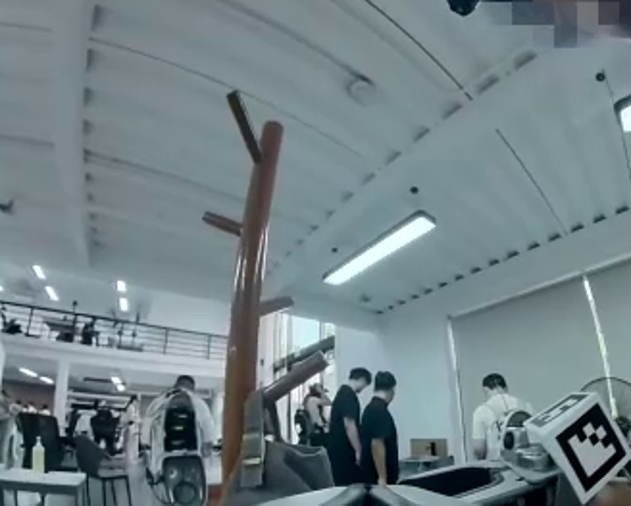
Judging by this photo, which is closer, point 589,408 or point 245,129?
point 589,408

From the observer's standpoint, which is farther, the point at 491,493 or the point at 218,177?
the point at 218,177

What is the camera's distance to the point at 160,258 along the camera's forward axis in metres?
3.07

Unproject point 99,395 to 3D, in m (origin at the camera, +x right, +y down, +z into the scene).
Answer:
(-5.829, 3.247, 6.261)

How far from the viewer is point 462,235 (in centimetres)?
261.9

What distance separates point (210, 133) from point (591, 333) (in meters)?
3.66

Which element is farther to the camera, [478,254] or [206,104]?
[478,254]

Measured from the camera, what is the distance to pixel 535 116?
1.50 meters

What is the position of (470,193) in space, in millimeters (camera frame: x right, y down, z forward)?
(1188, -525, 2153)

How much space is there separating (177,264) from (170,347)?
4.07m

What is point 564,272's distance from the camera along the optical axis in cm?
235.3

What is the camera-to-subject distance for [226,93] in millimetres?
1630

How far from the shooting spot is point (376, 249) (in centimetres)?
221.4

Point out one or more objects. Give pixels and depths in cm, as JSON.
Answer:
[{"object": "rack", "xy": [252, 314], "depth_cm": 31.2}]

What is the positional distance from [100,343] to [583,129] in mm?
8631

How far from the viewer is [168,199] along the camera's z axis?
2.34 m

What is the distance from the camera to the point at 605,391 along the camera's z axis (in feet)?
5.66

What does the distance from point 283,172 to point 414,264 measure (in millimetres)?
1783
